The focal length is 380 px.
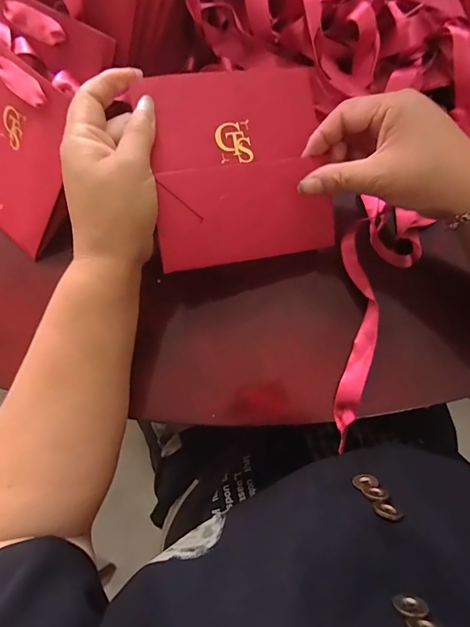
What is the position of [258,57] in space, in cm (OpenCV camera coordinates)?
(2.3, -24.6, 36.4)

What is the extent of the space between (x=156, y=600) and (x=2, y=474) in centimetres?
11.9

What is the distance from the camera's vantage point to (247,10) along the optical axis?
13.36 inches

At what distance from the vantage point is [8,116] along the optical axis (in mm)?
319

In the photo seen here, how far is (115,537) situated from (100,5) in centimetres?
119.1

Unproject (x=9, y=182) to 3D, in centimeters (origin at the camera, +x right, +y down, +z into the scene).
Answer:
(-20.4, -11.8, 34.4)

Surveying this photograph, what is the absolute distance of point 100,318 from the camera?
0.26 m

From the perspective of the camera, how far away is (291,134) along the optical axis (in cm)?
29.1

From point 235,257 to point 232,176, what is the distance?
0.06m

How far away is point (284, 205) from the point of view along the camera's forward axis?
29.6 centimetres

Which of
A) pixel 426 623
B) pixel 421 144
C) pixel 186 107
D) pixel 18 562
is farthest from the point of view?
pixel 186 107

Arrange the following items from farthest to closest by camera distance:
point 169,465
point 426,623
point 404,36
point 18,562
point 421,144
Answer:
1. point 169,465
2. point 404,36
3. point 421,144
4. point 18,562
5. point 426,623

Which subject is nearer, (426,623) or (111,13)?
(426,623)

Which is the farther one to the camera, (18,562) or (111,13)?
(111,13)

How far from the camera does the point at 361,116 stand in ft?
0.85

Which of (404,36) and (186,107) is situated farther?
(404,36)

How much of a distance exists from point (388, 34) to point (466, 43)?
0.221 ft

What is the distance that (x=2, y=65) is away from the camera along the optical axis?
0.31 meters

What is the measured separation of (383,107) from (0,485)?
34.2 cm

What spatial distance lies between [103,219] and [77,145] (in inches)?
2.11

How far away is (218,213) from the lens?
0.929 ft

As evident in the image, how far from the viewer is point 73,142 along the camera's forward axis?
0.25 meters

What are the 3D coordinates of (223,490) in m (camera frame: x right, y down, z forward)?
(-0.011, 0.165, 0.356)
